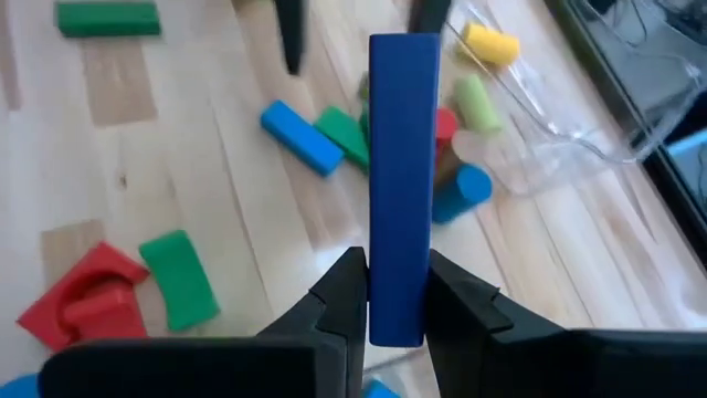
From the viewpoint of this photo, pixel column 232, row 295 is 10 inches away.
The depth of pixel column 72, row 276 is 8 inches.
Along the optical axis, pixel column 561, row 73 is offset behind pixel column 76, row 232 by 7 inches.
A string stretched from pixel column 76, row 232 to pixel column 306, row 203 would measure 6 inches.
